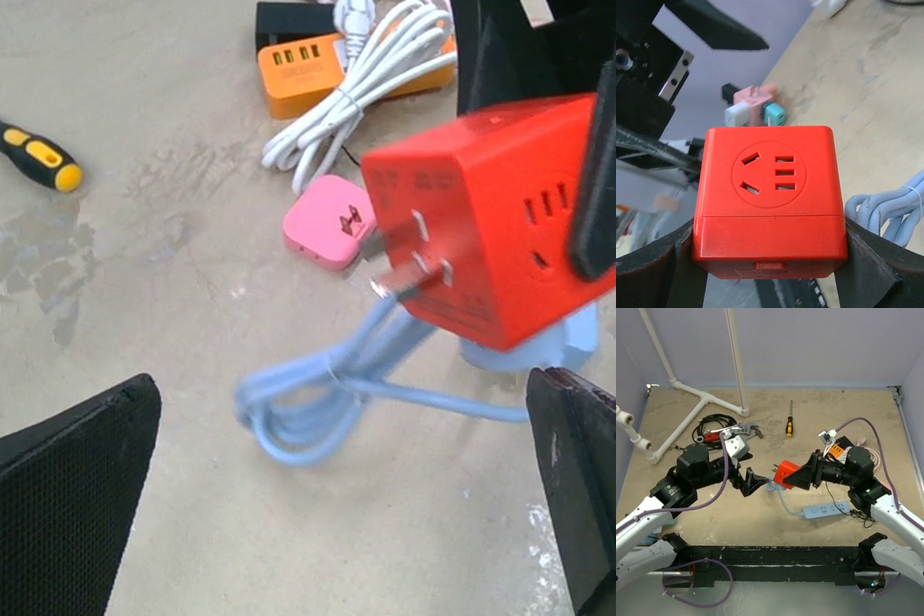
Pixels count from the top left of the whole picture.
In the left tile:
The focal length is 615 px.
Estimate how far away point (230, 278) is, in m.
0.426
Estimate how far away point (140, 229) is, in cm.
43.5
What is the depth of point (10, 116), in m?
0.469
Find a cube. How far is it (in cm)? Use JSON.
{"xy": [499, 210], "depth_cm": 15.7}
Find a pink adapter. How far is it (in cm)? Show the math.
Position in the image: (331, 217)
Endpoints: (298, 199), (361, 241)
Size in the image = √((361 - 298)² + (241 - 199)²) = 76 px
Actual size ≈ 5.6 cm
Depth = focal length · actual size / size in the image = 615 · 5.6 / 76 = 45.3 cm
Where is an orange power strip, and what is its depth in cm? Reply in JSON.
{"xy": [321, 66], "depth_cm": 48.2}
